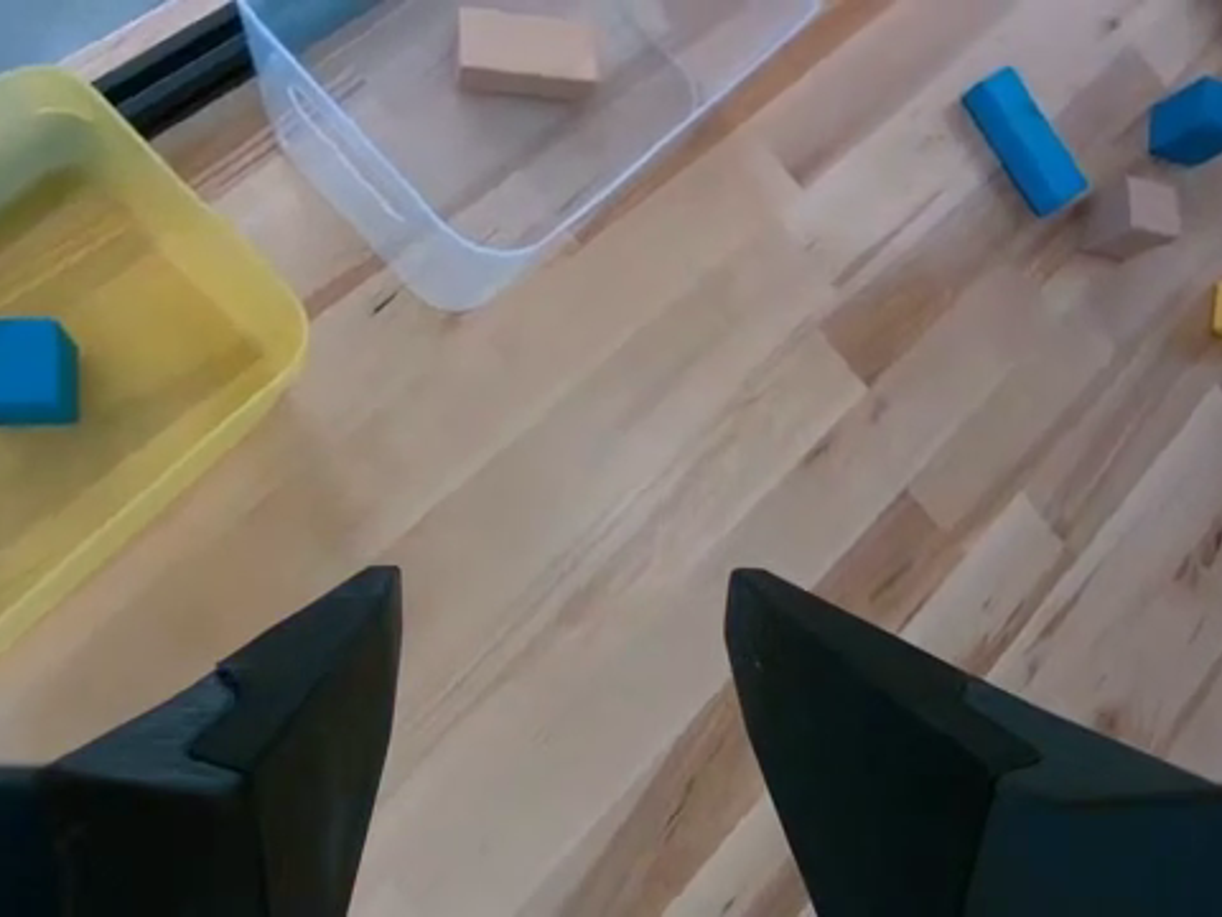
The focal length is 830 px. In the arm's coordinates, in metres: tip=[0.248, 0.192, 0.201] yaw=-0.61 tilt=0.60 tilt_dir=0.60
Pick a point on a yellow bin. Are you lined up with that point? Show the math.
Yellow bin: at (21, 215)
Going straight down, the gripper lands at: (404, 629)
Gap right in the picture ≈ -0.145 m
Gap up in the picture ≈ 0.148 m
Picture right, in the arm's axes = (cos(yaw), sin(yaw)) = (cos(-0.61), sin(-0.61)) = (0.820, -0.573)
Picture up, in the arm's axes = (-sin(yaw), cos(yaw)) = (0.573, 0.820)
Move = gap right · picture right + gap up · picture up = -0.145 · (0.820, -0.573) + 0.148 · (0.573, 0.820) = (-0.034, 0.204) m
Goal = tip + move = (0.248, 0.192) + (-0.034, 0.204) = (0.214, 0.396) m
Length of the move = √((-0.034)² + 0.204²) = 0.207 m
Lined up (within 0.02 m)? 0.207 ≥ 0.02, so no
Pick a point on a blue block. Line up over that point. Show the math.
Blue block: at (999, 103)
Going straight down, the gripper lands at: (404, 629)
Gap right in the picture ≈ 0.292 m
Gap up in the picture ≈ 0.258 m
Picture right, in the arm's axes = (cos(yaw), sin(yaw)) = (cos(-0.61), sin(-0.61)) = (0.820, -0.573)
Picture up, in the arm's axes = (-sin(yaw), cos(yaw)) = (0.573, 0.820)
Move = gap right · picture right + gap up · picture up = 0.292 · (0.820, -0.573) + 0.258 · (0.573, 0.820) = (0.387, 0.044) m
Goal = tip + move = (0.248, 0.192) + (0.387, 0.044) = (0.635, 0.236) m
Length of the move = √(0.387² + 0.044²) = 0.389 m
Lined up before the move (within 0.02 m)? 0.389 ≥ 0.02, so no
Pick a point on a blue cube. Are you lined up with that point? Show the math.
Blue cube: at (16, 352)
Going straight down, the gripper lands at: (404, 629)
Gap right in the picture ≈ -0.132 m
Gap up in the picture ≈ 0.088 m
Picture right, in the arm's axes = (cos(yaw), sin(yaw)) = (cos(-0.61), sin(-0.61)) = (0.820, -0.573)
Picture up, in the arm's axes = (-sin(yaw), cos(yaw)) = (0.573, 0.820)
Move = gap right · picture right + gap up · picture up = -0.132 · (0.820, -0.573) + 0.088 · (0.573, 0.820) = (-0.058, 0.148) m
Goal = tip + move = (0.248, 0.192) + (-0.058, 0.148) = (0.190, 0.340) m
Length of the move = √((-0.058)² + 0.148²) = 0.159 m
Lined up (within 0.02 m)? 0.159 ≥ 0.02, so no
